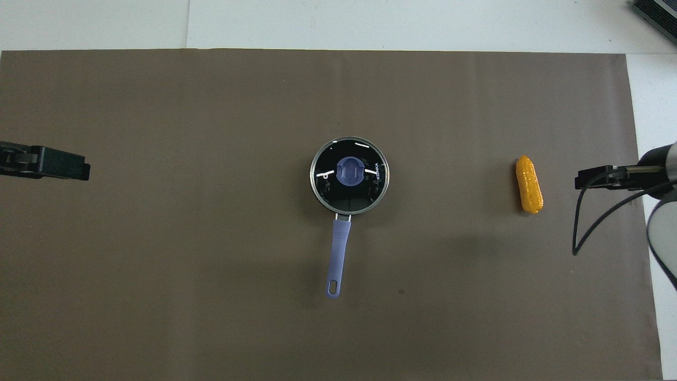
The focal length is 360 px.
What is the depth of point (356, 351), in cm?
82.6
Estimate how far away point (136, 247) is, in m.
0.852
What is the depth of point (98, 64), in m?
0.924
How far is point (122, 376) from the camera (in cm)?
80.4
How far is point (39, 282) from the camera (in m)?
0.835
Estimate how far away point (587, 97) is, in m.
0.923
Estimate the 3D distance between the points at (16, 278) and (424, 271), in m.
0.950
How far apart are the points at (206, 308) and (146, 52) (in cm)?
66.4
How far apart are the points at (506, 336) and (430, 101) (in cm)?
59.1
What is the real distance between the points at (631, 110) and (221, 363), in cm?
117.1
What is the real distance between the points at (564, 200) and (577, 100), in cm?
26.4
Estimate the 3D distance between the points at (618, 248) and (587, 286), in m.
0.118
